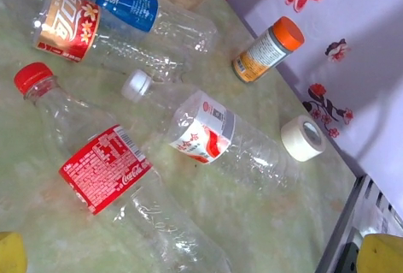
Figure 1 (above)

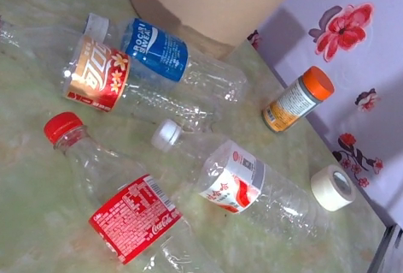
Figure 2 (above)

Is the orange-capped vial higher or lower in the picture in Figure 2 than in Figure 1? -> lower
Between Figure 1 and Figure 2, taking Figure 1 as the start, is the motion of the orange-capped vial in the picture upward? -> no
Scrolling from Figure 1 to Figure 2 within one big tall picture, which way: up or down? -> up
